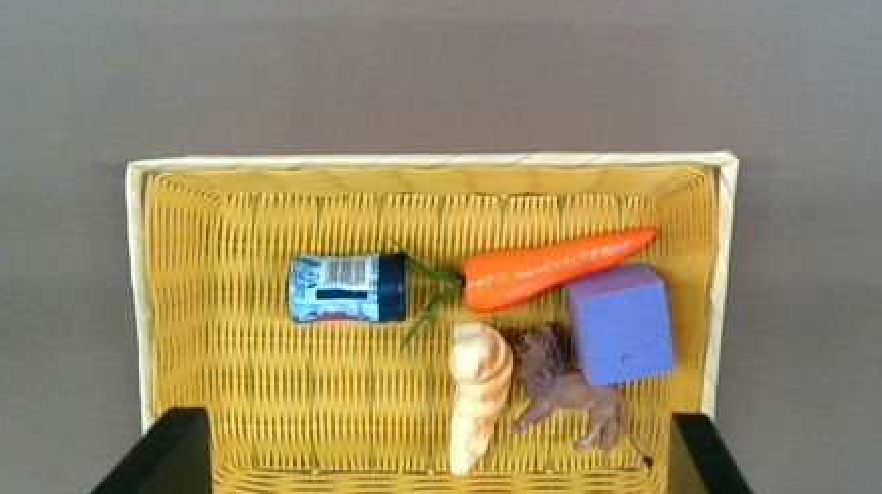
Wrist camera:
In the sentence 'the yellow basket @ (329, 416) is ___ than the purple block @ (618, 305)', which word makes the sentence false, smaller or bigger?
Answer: smaller
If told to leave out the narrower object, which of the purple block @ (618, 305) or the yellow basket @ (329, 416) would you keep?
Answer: the yellow basket
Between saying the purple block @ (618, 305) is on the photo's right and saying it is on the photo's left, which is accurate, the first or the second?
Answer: the first
